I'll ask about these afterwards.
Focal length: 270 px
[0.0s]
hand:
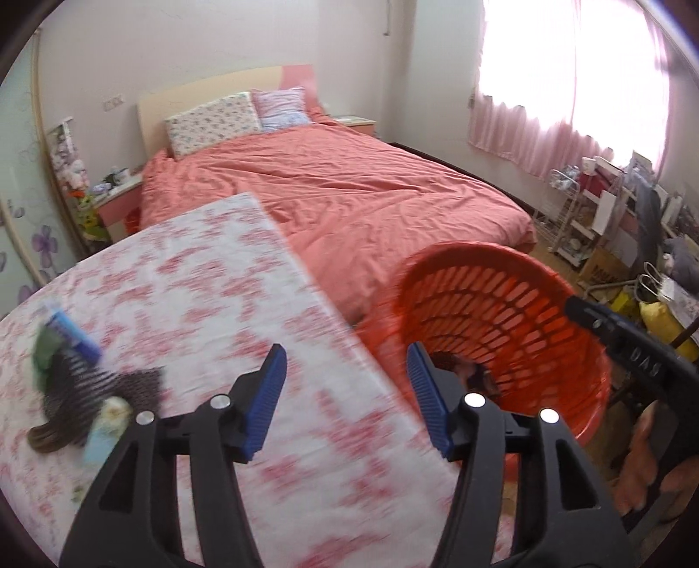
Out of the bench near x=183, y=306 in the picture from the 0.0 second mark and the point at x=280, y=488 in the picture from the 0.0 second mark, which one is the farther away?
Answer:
The bench near x=183, y=306 in the picture from the 0.0 second mark is the farther one.
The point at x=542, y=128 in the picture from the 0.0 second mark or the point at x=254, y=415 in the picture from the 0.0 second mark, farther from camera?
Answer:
My answer is the point at x=542, y=128 in the picture from the 0.0 second mark.
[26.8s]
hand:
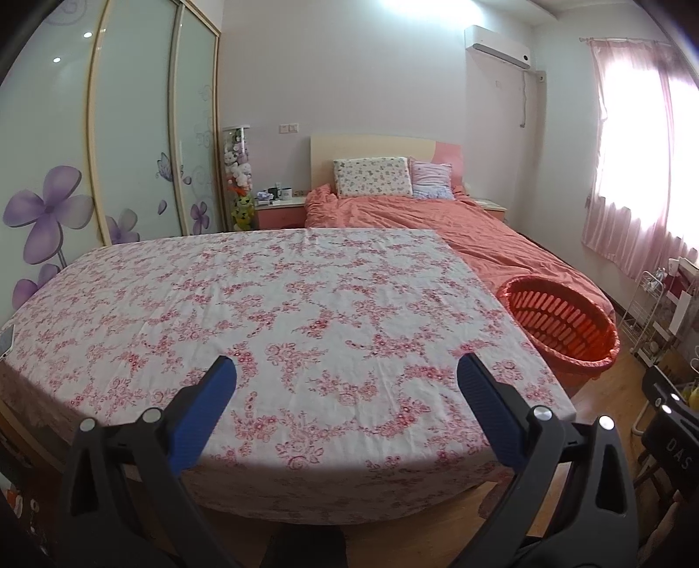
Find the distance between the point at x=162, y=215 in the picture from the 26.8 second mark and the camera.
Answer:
Estimated at 51.1 in.
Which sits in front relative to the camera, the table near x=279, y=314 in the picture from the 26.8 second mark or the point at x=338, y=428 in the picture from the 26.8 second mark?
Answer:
That's the point at x=338, y=428 in the picture from the 26.8 second mark.
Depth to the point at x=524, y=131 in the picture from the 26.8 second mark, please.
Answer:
Estimated at 87.5 in.
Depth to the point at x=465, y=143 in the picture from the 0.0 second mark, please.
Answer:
83.5 in, roughly.
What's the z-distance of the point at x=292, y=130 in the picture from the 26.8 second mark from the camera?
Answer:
Roughly 81.9 in.
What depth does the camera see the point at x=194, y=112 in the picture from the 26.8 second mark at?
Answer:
I'd say 57.8 in.
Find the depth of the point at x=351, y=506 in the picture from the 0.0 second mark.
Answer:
Roughly 4.5 in from the viewpoint.
